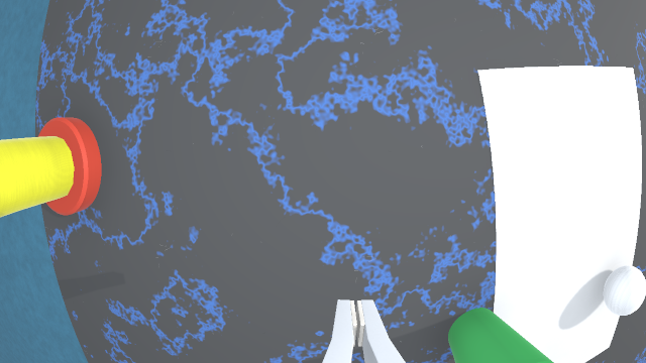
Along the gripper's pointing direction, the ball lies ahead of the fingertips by 8 centimetres.
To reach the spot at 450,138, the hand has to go right.
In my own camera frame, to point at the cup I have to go down.
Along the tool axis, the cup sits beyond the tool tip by 7 centimetres.
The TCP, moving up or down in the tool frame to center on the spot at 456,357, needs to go 11 centimetres down.
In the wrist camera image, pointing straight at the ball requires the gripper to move down.
